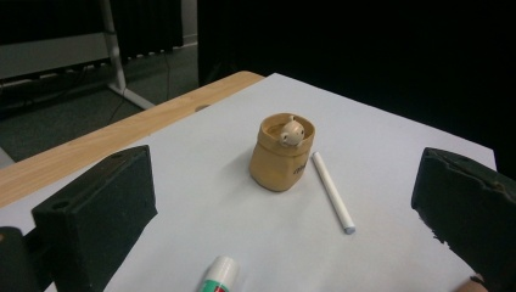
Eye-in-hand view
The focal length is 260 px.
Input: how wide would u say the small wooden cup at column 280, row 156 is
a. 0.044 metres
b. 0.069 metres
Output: b
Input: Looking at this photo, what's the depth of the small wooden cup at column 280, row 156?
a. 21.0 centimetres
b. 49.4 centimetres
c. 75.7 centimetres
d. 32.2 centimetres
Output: d
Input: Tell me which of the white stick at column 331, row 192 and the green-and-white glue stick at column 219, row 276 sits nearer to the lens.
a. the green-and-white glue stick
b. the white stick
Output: a
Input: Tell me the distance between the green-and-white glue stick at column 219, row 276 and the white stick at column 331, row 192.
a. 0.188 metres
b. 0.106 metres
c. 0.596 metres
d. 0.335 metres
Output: a
